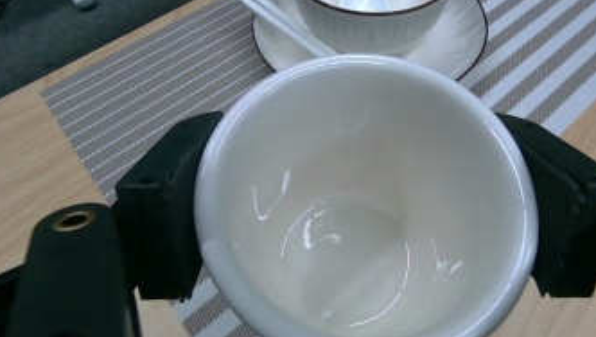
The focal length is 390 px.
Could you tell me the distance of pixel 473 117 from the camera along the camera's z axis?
88 millimetres

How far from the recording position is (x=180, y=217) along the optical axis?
0.08 metres

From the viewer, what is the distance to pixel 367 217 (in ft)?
0.38

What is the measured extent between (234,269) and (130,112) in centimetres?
26.8

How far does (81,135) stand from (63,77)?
2.76 inches

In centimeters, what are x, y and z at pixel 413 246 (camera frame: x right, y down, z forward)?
(3.2, 2.2, 10.6)

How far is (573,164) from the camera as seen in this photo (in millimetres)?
76

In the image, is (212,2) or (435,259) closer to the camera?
(435,259)

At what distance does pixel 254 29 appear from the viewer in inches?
11.91

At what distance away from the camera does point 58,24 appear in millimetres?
1485

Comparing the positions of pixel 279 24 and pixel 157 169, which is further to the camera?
pixel 279 24

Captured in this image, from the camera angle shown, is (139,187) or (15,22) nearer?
(139,187)

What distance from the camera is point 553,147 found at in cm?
8.2

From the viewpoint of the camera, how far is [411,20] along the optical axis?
24.0 centimetres

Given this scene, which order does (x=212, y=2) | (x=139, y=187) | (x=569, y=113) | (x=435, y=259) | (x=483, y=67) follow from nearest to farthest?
(x=139, y=187)
(x=435, y=259)
(x=569, y=113)
(x=483, y=67)
(x=212, y=2)

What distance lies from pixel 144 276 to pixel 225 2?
342 millimetres

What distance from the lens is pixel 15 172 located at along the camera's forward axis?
291 millimetres

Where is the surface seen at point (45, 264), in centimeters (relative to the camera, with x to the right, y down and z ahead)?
(-3.9, 1.5, 6.5)

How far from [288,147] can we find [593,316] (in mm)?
213

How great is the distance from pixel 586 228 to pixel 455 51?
0.834ft

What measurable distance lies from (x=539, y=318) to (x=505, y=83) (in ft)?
0.57

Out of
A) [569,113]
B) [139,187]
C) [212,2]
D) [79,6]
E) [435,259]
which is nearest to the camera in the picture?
[139,187]

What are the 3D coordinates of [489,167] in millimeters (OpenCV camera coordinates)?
(44, 0, 87)
